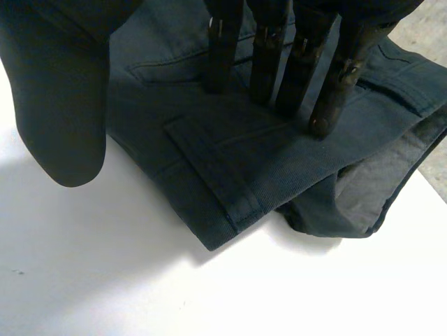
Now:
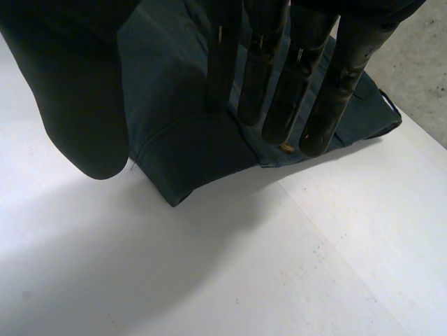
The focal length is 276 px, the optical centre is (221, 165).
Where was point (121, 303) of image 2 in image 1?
out of view
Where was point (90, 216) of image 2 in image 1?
out of view
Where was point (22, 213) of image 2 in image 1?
out of view
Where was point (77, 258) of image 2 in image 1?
out of view
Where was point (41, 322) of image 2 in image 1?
out of view
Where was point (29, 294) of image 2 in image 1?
out of view
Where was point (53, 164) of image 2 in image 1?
out of view
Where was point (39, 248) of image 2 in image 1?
out of view
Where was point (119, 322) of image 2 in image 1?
out of view
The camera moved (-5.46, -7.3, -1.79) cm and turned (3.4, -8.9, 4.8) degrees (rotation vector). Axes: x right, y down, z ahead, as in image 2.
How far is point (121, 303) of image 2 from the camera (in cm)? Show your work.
In image 1: out of view, so can't triangulate
Estimated depth ≈ 12.6 cm
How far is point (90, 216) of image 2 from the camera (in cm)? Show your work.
In image 1: out of view, so can't triangulate
Estimated depth ≈ 14.5 cm
